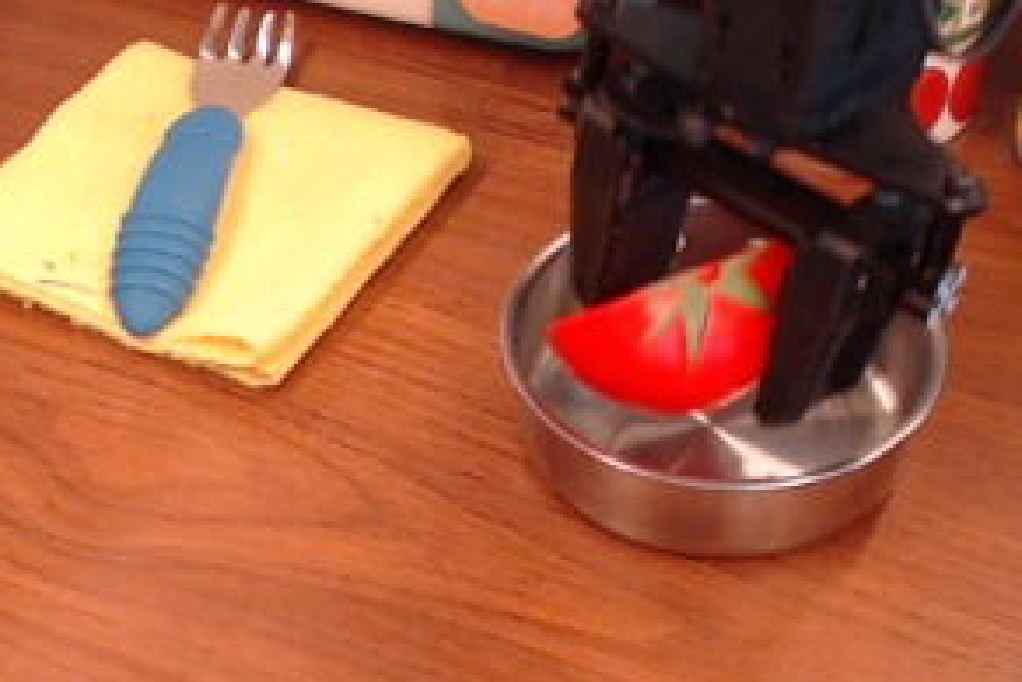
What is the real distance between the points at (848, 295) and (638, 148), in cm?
5.9
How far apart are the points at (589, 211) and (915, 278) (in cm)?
7.9
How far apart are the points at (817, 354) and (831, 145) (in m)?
0.044
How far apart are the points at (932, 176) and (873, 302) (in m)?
0.030
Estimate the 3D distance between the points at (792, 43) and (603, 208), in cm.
6.5
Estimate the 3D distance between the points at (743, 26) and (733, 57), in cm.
0.7
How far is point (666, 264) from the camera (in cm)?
49.3
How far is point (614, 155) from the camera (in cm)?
45.5
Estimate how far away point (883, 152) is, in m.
0.419
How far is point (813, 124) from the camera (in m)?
0.425
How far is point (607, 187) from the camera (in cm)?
46.0
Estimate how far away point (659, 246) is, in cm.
48.6
